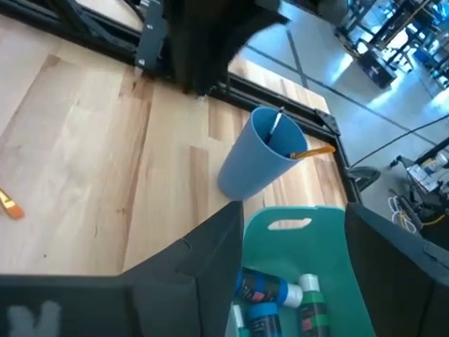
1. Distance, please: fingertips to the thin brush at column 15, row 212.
30.0 centimetres.
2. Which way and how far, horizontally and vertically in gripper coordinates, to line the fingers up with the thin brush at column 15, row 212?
Left by 24.7 centimetres, down by 7.8 centimetres.
